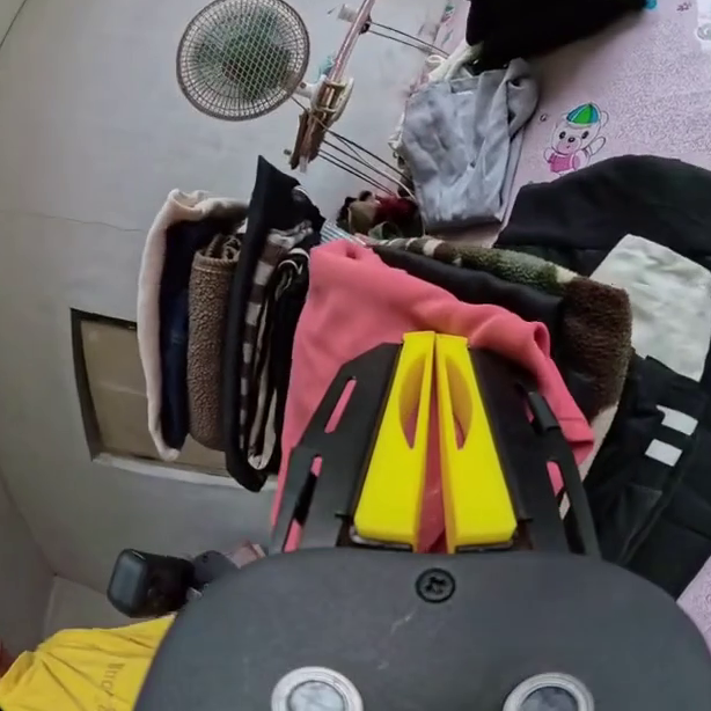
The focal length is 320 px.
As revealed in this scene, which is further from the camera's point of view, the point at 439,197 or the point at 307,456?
the point at 439,197

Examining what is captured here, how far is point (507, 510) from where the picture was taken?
0.193 ft

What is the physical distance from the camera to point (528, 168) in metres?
0.391

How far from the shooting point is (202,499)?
1.770 meters

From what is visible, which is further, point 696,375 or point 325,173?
point 325,173

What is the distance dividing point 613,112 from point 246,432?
0.656m

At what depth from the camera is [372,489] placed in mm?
69

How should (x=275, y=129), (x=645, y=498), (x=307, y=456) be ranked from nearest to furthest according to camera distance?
(x=307, y=456) → (x=645, y=498) → (x=275, y=129)

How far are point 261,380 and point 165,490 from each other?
1.803m

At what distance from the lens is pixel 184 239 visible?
38.1cm

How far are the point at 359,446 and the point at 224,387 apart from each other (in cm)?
40.6

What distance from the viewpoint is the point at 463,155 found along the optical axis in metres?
0.515

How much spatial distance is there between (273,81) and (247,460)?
2.148 feet

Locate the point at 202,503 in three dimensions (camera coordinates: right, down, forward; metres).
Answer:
(-0.945, 0.868, 1.777)

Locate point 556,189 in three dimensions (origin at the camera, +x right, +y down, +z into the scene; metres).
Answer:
(0.213, -0.183, 0.280)

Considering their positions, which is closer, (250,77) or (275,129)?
(250,77)

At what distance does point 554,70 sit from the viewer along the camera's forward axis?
1.092ft

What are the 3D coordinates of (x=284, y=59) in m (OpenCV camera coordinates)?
(-0.159, -0.510, 0.433)

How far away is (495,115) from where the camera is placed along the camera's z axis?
1.293 feet

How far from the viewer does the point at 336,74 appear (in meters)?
0.533

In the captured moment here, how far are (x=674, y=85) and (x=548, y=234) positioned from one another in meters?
0.240

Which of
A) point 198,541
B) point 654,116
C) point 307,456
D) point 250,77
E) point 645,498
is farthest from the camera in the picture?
point 198,541

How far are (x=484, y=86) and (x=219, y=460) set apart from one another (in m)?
2.041
